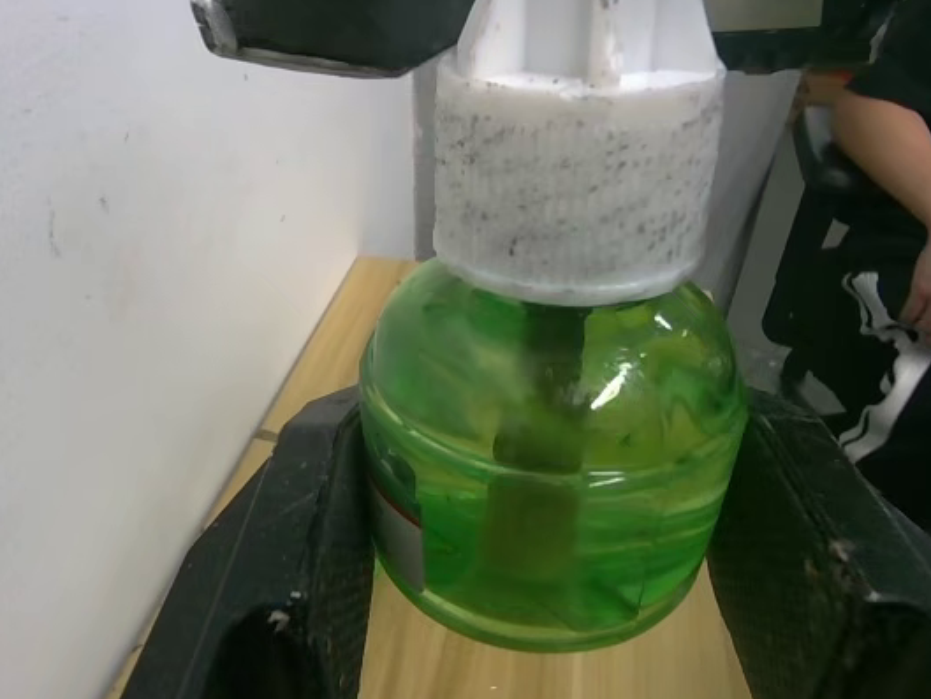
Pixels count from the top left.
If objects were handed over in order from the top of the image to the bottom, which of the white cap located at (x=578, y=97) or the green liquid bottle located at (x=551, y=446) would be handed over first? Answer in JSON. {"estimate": "the white cap"}
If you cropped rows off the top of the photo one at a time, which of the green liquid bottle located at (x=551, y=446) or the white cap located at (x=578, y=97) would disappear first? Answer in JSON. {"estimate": "the white cap"}
